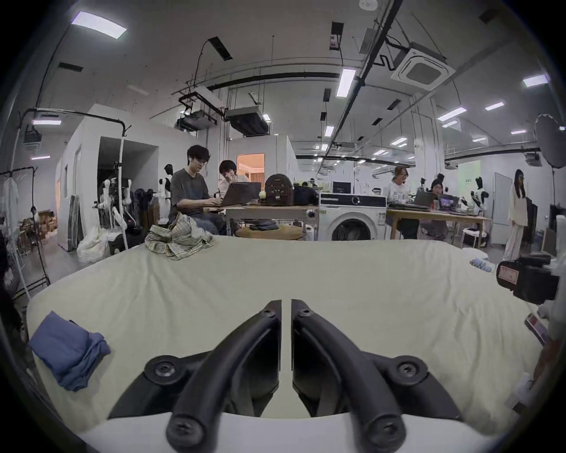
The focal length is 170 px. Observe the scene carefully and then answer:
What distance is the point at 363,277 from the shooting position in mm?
497

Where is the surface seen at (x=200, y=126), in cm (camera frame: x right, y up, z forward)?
(-296.7, 359.8, 483.3)

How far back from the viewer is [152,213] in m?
3.627

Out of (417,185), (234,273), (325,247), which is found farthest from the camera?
(417,185)

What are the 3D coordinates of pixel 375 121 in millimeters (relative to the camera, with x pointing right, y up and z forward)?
(4454, 5137, 6321)

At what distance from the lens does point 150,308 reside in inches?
11.66

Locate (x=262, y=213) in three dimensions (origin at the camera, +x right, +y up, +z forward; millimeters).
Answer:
(-183, 115, 1461)

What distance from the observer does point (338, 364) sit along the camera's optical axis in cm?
5.1

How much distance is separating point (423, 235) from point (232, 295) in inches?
109.07

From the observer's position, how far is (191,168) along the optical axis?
1452 mm

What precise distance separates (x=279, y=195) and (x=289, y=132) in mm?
7091

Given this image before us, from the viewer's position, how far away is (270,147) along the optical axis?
5859 millimetres

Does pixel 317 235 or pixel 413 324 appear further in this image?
pixel 317 235

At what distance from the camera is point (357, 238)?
139.3 cm

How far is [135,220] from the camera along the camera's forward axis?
11.099 ft

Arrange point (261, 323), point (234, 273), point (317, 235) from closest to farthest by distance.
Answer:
point (261, 323), point (234, 273), point (317, 235)

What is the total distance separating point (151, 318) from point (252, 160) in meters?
6.496

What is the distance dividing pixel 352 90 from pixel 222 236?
489.3 centimetres

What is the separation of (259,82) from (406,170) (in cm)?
565.6

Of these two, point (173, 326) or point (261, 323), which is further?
point (173, 326)

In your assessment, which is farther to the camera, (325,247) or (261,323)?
(325,247)

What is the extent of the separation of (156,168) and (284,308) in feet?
17.031

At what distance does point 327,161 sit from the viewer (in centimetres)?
745.8
